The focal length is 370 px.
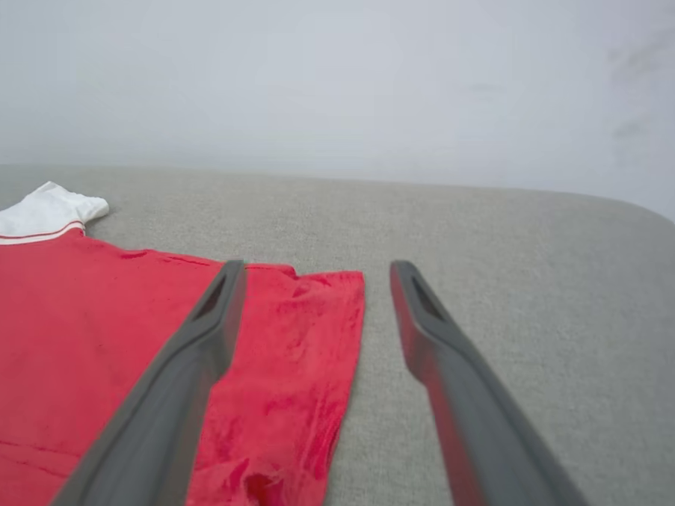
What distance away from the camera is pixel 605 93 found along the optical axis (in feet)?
1.554

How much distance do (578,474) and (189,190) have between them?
16.71 inches

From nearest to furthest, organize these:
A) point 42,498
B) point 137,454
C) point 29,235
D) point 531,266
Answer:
point 137,454 → point 42,498 → point 531,266 → point 29,235

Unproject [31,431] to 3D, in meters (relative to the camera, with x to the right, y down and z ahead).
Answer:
(-0.184, 0.108, 0.203)

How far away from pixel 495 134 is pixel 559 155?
3.72 inches

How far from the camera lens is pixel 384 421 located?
0.212 metres

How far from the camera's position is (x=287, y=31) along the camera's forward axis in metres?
0.489

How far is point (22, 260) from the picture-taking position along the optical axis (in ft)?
1.038

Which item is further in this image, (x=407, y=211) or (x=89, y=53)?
(x=89, y=53)

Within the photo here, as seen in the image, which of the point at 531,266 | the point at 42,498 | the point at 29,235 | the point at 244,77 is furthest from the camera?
the point at 244,77

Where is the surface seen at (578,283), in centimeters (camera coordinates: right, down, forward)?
(19.1, 2.4, 29.9)

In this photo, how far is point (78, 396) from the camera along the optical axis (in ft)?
0.716

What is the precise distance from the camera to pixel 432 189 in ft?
1.413

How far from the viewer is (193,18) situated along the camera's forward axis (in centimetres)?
49.6

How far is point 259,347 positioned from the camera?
9.57 inches

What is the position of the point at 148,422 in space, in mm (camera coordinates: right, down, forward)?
(-33, 29, 61)

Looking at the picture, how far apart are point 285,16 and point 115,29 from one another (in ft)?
0.892

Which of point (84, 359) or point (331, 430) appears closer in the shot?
point (331, 430)

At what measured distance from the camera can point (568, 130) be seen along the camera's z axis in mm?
508

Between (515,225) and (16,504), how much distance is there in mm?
420

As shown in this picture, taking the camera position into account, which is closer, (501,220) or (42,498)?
(42,498)

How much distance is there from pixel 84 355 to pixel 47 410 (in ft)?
0.130

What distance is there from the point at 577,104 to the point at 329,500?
543mm
